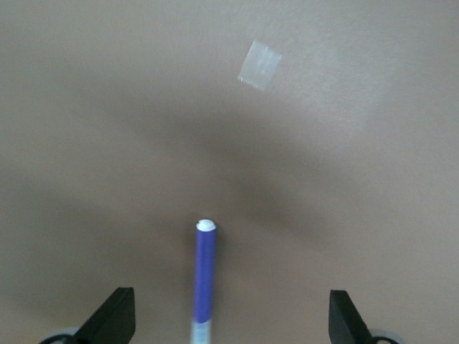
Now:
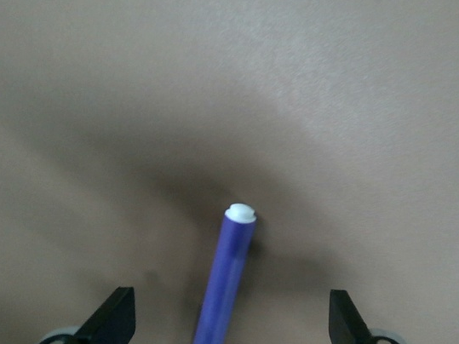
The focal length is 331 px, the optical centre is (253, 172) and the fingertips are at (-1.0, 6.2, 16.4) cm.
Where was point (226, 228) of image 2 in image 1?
[198, 236]
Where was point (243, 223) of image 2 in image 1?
[208, 231]
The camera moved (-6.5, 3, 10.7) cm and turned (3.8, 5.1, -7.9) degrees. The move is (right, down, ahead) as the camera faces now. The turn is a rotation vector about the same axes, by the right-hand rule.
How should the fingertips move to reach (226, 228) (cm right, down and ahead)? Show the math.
In image 1: (198, 236)
Lens distortion: small
Without the rotation = (198, 236) rotated by (-3.8, -5.1, 7.9) degrees = (156, 250)
Disparity in x = 156 - 226 = -70 px
Pixels from centre = 156 - 253 = -97 px
Depth = (focal length × move right - pixels from centre × move ahead) / disparity = (331 × (-6.5) - (-97) × 10.7) / (-70) = (-2151.5 - (-1037.9)) / (-70) = -1113.6 / (-70) = 15.9 cm
Right of the camera = (x - centre x) × depth / focal length = (226 - 253) × 15.9 / 331 = -1.3 cm
Down from the camera = (y - centre y) × depth / focal length = (228 - 172) × 15.9 / 331 = 2.7 cm
Offset = (right, down, depth) - fingertips = (-1.3, 2.7, 15.9) - (-1.0, 6.2, 16.4) = (-0.3, -3.5, -0.5) cm
Would the fingertips close on that exact spot? no
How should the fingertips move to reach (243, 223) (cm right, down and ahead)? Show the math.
In image 1: (208, 231)
Lens distortion: small
Without the rotation = (208, 231) rotated by (-3.8, -5.1, 7.9) degrees = (167, 246)
Disparity in x = 167 - 243 = -76 px
Pixels from centre = 167 - 253 = -86 px
Depth = (focal length × move right - pixels from centre × move ahead) / disparity = (331 × (-6.5) - (-86) × 10.7) / (-76) = (-2151.5 - (-920.2)) / (-76) = -1231.3 / (-76) = 16.2 cm
Right of the camera = (x - centre x) × depth / focal length = (243 - 253) × 16.2 / 331 = -0.5 cm
Down from the camera = (y - centre y) × depth / focal length = (223 - 172) × 16.2 / 331 = 2.5 cm
Offset = (right, down, depth) - fingertips = (-0.5, 2.5, 16.2) - (-1.0, 6.2, 16.4) = (0.5, -3.7, -0.2) cm
Would the fingertips close on that exact spot? no
